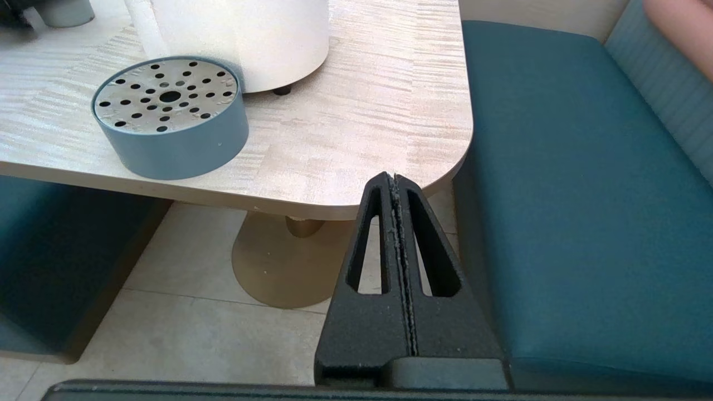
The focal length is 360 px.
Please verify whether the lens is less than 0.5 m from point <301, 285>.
Nope
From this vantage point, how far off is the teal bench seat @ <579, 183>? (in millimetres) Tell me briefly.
From the viewpoint of this photo, the teal bench seat @ <579, 183> is 767 mm away.
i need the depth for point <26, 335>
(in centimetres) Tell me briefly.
Relative to the camera, point <26, 335> sits at a depth of 71.1 cm.
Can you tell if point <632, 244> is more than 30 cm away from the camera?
Yep
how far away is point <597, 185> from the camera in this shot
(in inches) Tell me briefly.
Point <597, 185> appears at a camera distance of 30.1 in.
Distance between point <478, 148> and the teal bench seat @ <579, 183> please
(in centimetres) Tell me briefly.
Taking depth into account, point <478, 148> and the teal bench seat @ <579, 183> are 23.0 cm apart.
